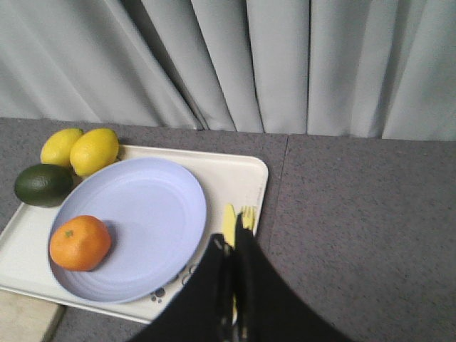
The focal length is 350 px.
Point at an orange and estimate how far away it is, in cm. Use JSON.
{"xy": [80, 244], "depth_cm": 44.0}
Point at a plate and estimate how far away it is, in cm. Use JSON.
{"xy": [149, 201], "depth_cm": 53.5}
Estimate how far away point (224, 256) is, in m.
0.095
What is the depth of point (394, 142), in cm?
53.8
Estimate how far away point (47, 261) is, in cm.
49.8
